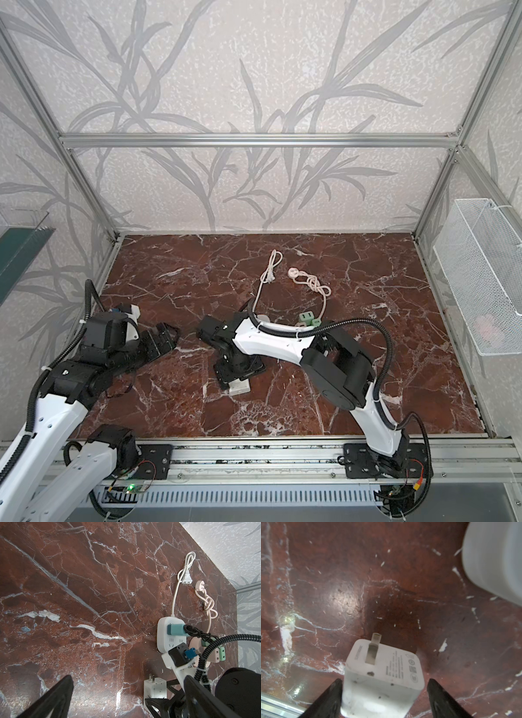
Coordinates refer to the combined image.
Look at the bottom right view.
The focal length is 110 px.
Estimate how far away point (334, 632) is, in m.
0.096
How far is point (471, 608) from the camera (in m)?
0.076
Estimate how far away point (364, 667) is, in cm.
7.3
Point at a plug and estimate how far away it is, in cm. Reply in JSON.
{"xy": [381, 674], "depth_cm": 7.2}
